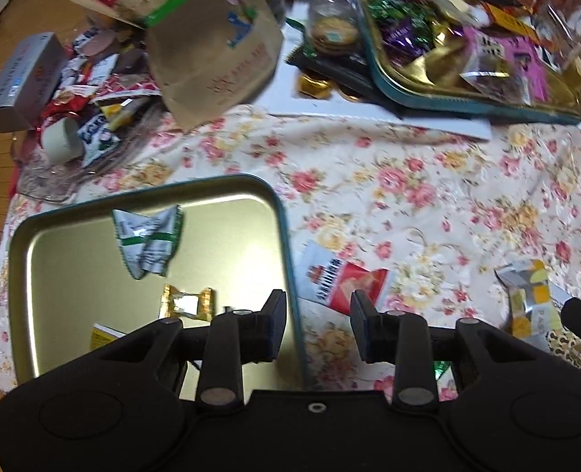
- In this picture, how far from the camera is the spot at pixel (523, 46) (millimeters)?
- 239mm
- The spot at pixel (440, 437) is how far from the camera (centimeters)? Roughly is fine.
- 5cm
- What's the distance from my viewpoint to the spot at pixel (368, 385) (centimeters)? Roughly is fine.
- 24cm
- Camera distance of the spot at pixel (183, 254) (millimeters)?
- 281mm
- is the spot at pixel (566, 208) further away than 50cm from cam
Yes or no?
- No
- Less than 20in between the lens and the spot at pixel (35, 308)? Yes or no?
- Yes
